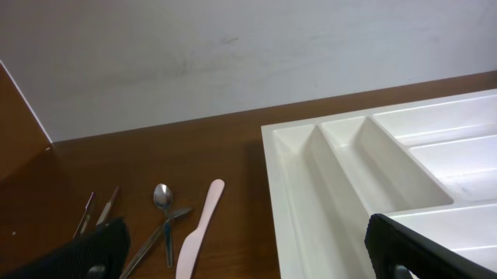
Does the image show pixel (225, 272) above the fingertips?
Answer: no
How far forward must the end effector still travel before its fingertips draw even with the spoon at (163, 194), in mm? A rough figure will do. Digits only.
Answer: 226
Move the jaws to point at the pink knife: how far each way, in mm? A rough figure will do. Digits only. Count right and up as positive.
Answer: -71, -177
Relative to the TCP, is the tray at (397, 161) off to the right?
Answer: yes
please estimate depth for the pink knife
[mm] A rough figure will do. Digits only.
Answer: 295
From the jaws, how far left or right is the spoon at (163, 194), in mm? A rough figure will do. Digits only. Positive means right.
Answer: -127
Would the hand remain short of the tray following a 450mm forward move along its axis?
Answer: no
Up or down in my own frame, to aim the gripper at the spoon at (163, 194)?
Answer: down
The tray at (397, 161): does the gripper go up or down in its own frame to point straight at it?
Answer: down
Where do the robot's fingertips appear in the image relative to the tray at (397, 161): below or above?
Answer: below
